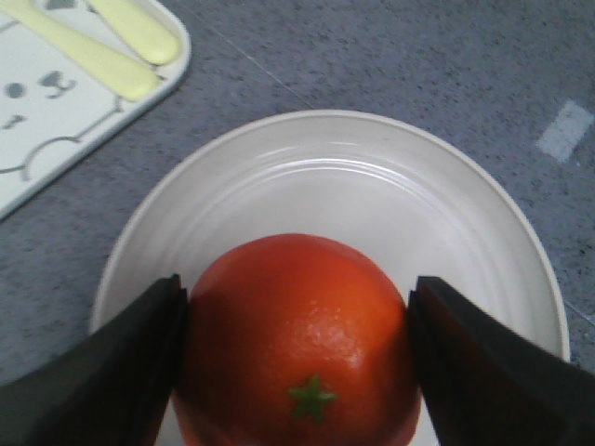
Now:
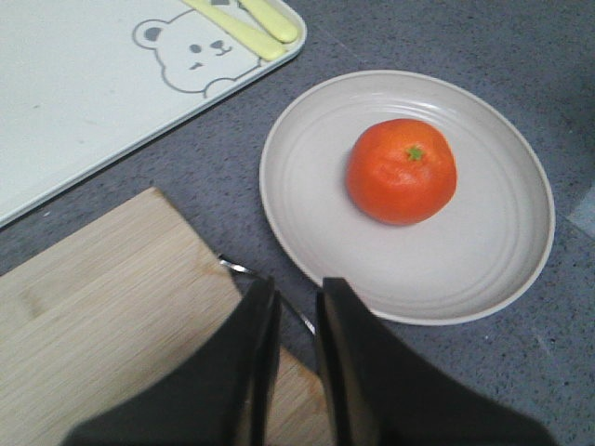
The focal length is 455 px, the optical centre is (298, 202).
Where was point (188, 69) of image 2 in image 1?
[1, 128]
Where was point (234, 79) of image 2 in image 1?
[76, 138]
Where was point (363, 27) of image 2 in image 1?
[277, 24]
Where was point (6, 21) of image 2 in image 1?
out of view
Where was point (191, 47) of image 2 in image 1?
[9, 89]
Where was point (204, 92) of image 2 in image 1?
[24, 169]
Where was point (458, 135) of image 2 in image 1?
[424, 196]
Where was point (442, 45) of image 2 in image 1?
[394, 42]
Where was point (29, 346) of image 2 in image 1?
out of view
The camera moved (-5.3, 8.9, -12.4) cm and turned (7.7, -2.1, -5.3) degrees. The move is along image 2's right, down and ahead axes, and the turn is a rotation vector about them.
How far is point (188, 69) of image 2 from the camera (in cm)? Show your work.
In image 1: (1, 128)
Lens distortion: small
With the camera's turn undone = (1, 128) rotated by (-7.7, 2.1, 5.3) degrees = (34, 165)
Parallax in x = 34 − 188 = -154 px
Pixels from centre = 34 − 298 = -264 px
Depth = (focal length × move right − pixels from centre × move ahead) ÷ parallax = (455 × (-5.3) − (-264) × (-12.4)) ÷ (-154) = (-2411.5 − 3273.6) ÷ (-154) = -5685.1 ÷ (-154) = 36.9 cm
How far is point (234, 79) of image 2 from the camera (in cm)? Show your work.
In image 1: (76, 138)
Lens distortion: small
With the camera's turn undone = (76, 138) rotated by (-7.7, 2.1, 5.3) degrees = (103, 181)
Parallax in x = 103 − 234 = -131 px
Pixels from centre = 103 − 298 = -195 px
Depth = (focal length × move right − pixels from centre × move ahead) ÷ parallax = (455 × (-5.3) − (-195) × (-12.4)) ÷ (-131) = (-2411.5 − 2418) ÷ (-131) = -4829.5 ÷ (-131) = 36.9 cm
